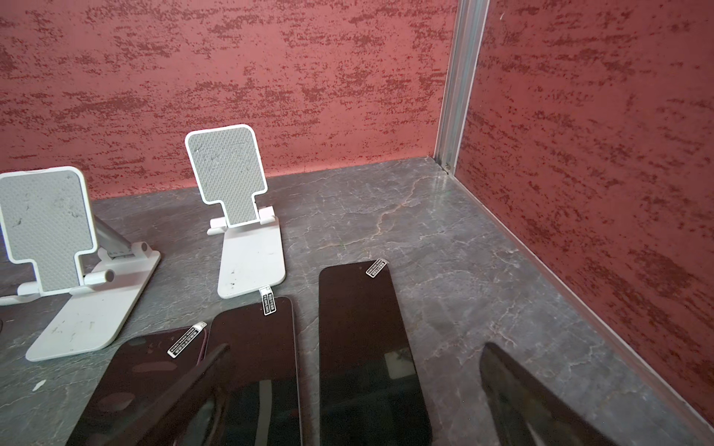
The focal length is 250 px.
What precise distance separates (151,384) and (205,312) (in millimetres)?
63

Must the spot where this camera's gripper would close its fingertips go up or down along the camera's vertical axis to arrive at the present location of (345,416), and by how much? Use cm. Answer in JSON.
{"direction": "down", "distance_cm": 7.3}

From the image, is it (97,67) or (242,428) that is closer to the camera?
(242,428)

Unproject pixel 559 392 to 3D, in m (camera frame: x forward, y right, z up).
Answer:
(0.177, 0.146, -0.115)

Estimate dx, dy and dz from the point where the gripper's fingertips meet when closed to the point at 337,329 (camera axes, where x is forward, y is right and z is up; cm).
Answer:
(11.9, -1.4, -3.7)

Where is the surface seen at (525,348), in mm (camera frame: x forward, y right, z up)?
(201, 139, -97)

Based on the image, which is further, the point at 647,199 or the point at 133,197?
the point at 133,197

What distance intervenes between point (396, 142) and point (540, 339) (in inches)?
14.47

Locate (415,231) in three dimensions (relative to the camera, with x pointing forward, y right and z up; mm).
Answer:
(314, 79, -15)

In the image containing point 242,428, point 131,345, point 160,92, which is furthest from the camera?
point 160,92

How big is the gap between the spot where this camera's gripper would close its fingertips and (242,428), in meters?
0.126

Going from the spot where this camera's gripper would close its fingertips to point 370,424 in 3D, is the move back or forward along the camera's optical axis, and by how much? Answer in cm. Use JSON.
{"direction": "forward", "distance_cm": 6.9}

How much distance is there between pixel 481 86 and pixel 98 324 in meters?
0.547

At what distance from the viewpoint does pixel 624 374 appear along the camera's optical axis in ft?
0.603

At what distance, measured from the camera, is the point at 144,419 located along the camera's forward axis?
6.4 cm

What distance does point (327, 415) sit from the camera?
17.0 cm

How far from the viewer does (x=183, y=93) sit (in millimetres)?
370

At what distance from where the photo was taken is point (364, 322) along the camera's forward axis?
21.7cm

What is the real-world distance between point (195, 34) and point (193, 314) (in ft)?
1.100

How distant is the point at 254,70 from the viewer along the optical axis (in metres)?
0.371

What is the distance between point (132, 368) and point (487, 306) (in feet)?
0.975

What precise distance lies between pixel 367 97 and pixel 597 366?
41.0 centimetres

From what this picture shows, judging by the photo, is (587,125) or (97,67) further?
(97,67)

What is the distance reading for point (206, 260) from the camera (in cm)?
29.1

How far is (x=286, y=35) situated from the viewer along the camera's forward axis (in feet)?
1.169

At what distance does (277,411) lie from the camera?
17.0 centimetres

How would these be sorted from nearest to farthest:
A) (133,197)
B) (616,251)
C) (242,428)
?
(242,428)
(616,251)
(133,197)
